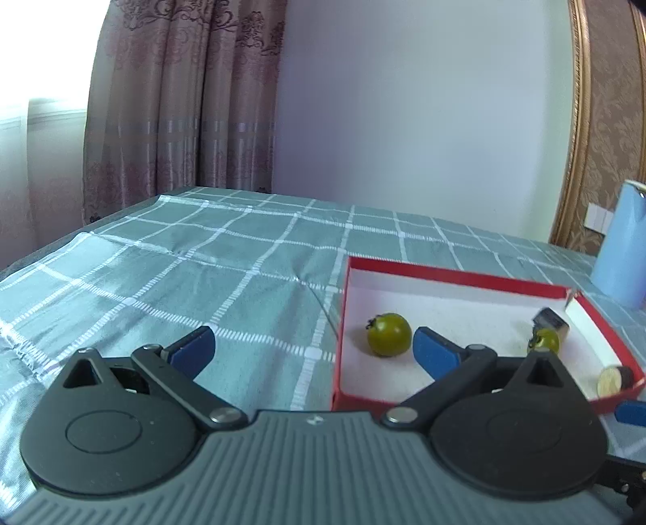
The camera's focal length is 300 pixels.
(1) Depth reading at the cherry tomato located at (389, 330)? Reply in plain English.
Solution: The depth is 21.6 cm.
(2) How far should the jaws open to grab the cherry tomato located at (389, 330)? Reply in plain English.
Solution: Just about 3.5 cm.
